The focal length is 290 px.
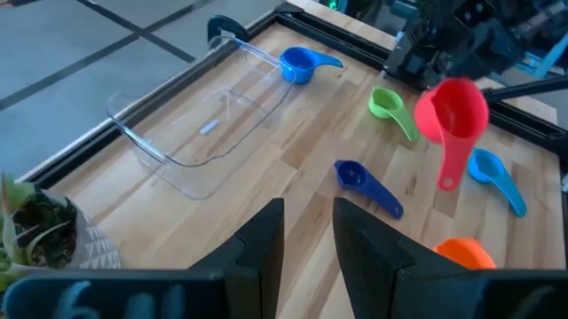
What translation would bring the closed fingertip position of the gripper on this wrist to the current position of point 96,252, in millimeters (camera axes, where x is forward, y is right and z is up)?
(167, -195, -69)

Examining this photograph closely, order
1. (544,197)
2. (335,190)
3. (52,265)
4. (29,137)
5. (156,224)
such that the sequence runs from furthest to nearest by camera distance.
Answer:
(29,137) > (544,197) > (335,190) > (156,224) > (52,265)

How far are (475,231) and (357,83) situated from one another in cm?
38.3

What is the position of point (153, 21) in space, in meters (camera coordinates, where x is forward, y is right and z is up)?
(2.226, -1.037, 1.097)

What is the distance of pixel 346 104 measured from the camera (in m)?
0.61

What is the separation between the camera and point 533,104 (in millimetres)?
722

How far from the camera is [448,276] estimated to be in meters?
0.04

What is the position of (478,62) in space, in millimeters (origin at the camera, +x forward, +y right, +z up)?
(352, 239, 123)

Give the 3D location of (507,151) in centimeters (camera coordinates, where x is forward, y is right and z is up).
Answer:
(61.1, 47.5, 2.1)

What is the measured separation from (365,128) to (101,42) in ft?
6.97

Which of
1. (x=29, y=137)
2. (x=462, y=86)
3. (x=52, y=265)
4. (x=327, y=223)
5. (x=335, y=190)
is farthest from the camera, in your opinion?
(x=29, y=137)

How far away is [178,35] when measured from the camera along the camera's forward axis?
2.17 meters

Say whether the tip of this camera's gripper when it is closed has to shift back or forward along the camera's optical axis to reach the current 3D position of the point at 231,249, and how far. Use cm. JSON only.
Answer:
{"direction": "back", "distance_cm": 4.4}

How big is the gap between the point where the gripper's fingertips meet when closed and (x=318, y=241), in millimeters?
330

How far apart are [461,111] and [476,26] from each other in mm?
137

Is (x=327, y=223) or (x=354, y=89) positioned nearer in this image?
(x=327, y=223)

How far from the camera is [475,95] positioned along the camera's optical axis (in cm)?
33.8

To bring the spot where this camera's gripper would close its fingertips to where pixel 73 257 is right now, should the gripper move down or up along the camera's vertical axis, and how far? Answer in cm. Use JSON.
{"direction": "down", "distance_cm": 6.4}

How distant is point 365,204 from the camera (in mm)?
472

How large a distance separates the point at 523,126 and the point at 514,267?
367mm

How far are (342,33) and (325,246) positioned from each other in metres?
0.58

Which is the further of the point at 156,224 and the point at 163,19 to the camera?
the point at 163,19

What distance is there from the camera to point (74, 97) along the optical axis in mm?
1618

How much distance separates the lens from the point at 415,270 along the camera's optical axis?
57mm

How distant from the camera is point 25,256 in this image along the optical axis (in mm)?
215

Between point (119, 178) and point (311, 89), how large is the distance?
15.93 inches

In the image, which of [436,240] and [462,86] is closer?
[462,86]
